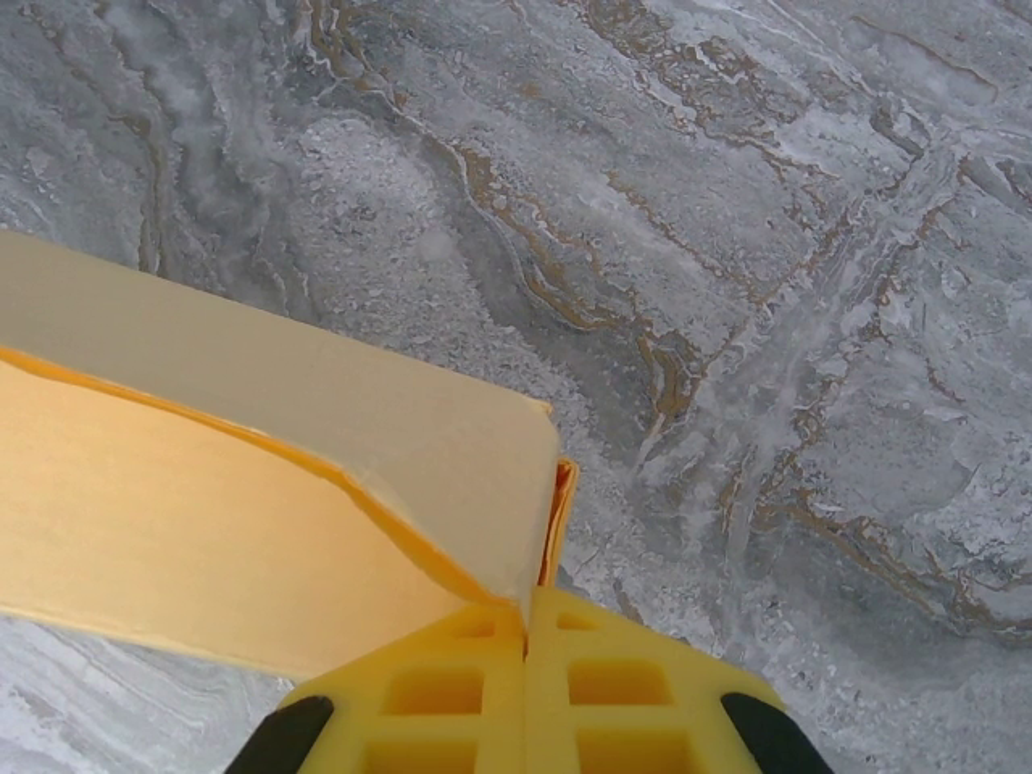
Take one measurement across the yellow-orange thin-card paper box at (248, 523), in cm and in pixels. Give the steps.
Real size ≈ 4.8 cm
Opposite edges: (218, 658), (295, 323)
Apparent size = √((295 − 218)² + (658 − 323)²) = 344 px
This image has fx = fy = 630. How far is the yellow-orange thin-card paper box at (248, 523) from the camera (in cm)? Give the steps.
Depth = focal length × real size / apparent size = 630 × 4.8 / 344 = 8.8 cm
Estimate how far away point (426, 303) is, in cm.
21.4
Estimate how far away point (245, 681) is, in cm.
18.0
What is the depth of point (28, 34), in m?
0.224
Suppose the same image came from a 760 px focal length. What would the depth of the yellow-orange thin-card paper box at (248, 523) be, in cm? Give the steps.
Depth = focal length × real size / apparent size = 760 × 4.8 / 344 = 10.6 cm
